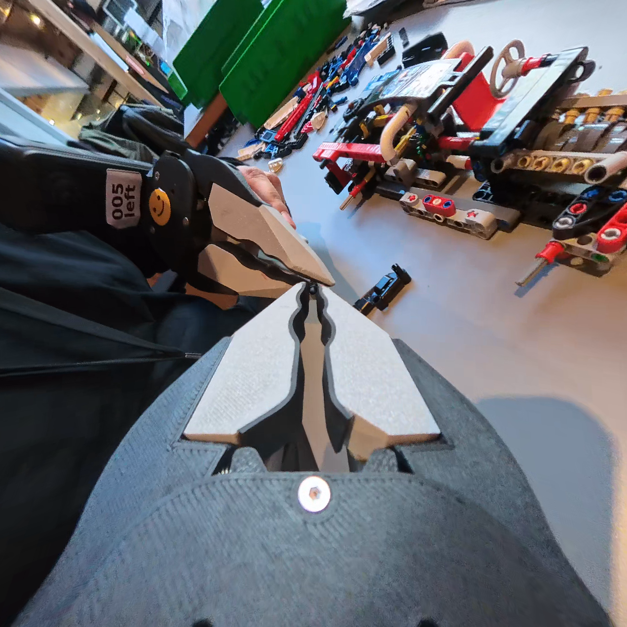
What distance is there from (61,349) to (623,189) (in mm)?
360

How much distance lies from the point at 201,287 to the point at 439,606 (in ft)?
0.652

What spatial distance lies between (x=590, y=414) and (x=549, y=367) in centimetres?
2.2

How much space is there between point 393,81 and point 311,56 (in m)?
0.507

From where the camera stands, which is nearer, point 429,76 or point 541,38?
point 429,76

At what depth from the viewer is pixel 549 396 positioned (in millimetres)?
115

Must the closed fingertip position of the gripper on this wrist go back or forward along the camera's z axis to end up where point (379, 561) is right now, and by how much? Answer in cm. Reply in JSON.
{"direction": "back", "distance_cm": 11.1}

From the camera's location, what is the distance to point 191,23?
637mm

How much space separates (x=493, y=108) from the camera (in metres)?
0.173

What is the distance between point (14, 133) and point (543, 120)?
4.998 metres

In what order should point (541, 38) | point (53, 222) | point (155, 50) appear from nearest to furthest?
point (53, 222) < point (541, 38) < point (155, 50)

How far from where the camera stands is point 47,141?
3379 mm

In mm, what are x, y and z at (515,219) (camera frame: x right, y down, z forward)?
(114, -53, 148)

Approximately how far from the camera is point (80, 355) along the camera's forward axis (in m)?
0.222

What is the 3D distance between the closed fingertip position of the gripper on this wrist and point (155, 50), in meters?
4.900

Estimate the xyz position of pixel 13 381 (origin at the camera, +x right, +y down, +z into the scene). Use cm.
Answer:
(-21.2, 4.8, 18.6)

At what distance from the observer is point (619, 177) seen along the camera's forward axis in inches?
4.41

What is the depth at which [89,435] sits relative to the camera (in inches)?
7.82

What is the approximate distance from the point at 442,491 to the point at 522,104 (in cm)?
16.9

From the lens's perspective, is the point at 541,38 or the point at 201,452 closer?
the point at 201,452

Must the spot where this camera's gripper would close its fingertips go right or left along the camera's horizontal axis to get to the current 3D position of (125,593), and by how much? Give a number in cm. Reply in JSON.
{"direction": "left", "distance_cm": 2.7}

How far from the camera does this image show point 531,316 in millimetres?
132

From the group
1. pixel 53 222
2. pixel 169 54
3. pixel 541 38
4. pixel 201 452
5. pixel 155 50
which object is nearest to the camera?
pixel 201 452

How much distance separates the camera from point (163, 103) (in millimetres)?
3782

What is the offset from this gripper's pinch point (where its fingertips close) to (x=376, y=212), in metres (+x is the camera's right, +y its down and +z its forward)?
(0.057, -0.077, 0.083)

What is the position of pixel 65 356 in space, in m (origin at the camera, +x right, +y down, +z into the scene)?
(-0.203, 0.035, 0.215)

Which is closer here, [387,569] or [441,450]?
[387,569]
